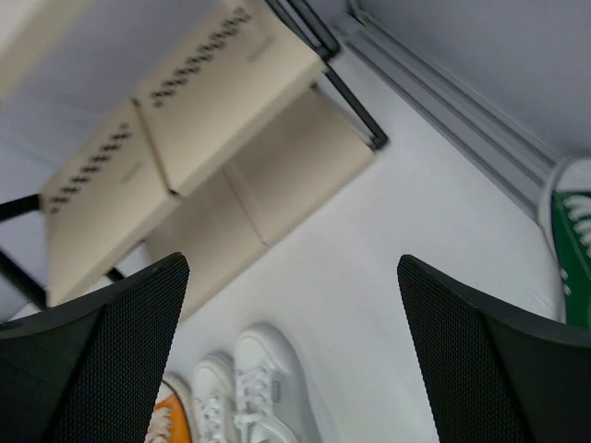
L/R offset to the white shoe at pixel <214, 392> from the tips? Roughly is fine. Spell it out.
Left by one hundred sixteen millimetres
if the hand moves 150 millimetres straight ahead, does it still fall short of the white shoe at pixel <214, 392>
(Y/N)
N
